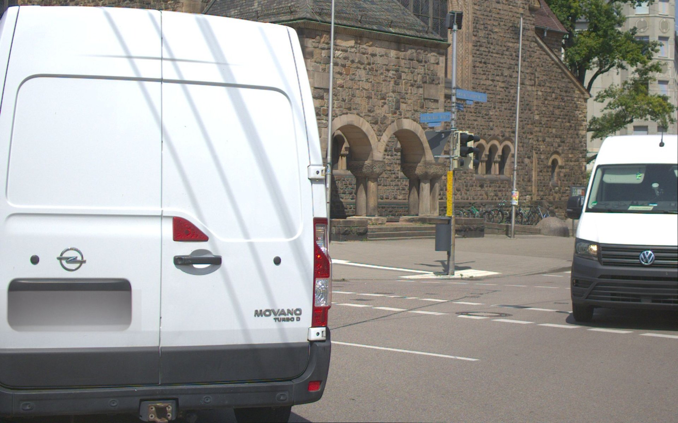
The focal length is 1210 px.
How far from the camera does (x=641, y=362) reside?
1161 centimetres

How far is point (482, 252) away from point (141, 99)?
86.0 feet

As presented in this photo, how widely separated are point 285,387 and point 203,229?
970 millimetres

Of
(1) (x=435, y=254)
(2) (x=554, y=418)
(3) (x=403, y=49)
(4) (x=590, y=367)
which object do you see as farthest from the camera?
(3) (x=403, y=49)

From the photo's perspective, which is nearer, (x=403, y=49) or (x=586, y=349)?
(x=586, y=349)

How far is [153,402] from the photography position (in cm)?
615

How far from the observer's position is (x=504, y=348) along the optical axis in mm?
12591

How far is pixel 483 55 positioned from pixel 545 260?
26564 millimetres

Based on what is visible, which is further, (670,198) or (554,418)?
(670,198)

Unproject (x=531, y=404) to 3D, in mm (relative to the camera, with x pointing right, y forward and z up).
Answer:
(1481, 9179, -1489)

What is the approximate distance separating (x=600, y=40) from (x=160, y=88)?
251ft

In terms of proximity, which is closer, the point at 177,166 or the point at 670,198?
the point at 177,166

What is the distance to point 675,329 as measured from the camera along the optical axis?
1474 centimetres

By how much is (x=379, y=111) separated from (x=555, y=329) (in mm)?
25283

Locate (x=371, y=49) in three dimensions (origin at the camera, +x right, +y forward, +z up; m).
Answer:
(1.12, 39.13, 5.07)

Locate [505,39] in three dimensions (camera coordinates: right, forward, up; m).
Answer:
(7.85, 56.45, 7.78)

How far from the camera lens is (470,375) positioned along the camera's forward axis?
1048 cm

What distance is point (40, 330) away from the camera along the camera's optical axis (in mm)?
6132

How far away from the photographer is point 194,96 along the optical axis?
20.9ft

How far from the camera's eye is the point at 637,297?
1502 cm

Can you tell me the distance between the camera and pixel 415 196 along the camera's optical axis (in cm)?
5195

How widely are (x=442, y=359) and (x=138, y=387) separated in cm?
581

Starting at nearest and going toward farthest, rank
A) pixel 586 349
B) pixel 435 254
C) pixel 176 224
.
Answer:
pixel 176 224 → pixel 586 349 → pixel 435 254
